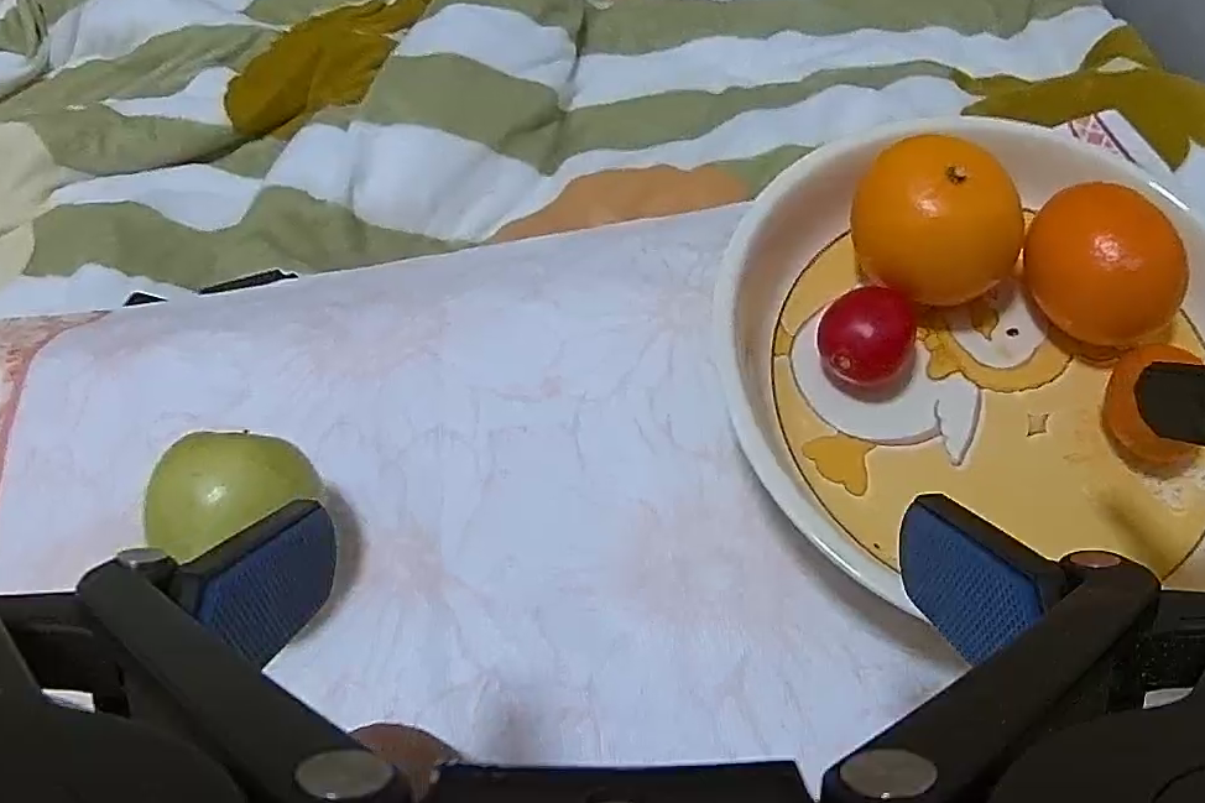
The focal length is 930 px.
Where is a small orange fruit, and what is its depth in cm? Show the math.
Location: (937, 215)
Opposite edges: (937, 134), (937, 306)
Size in the image = 306 - 134 = 172 px
Real size ≈ 5.6 cm
Depth = focal length × real size / size in the image = 930 × 5.6 / 172 = 30.3 cm
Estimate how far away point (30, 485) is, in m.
0.273
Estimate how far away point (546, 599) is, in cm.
25.0
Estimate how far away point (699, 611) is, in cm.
24.6
